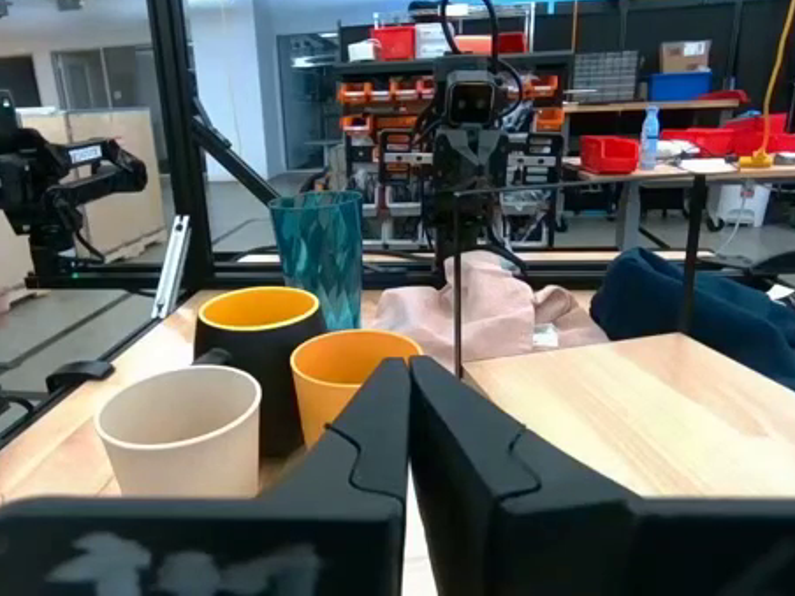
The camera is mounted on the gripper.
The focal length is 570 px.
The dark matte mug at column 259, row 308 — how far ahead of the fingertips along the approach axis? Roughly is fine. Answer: Approximately 31 centimetres.
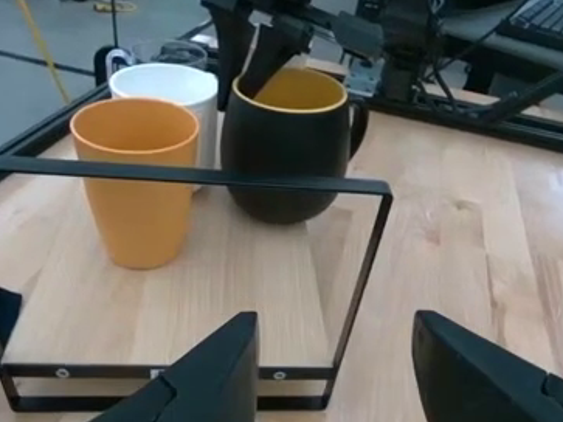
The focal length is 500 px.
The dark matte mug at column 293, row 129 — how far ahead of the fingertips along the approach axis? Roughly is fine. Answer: Approximately 27 centimetres.
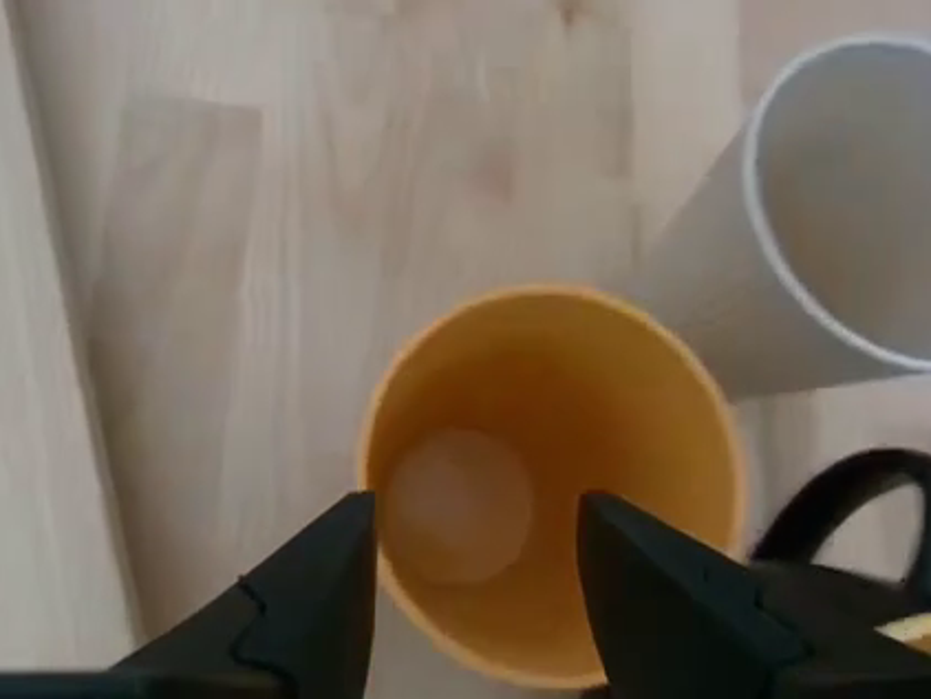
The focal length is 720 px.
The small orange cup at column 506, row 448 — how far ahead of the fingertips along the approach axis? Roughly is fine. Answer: Approximately 12 centimetres.
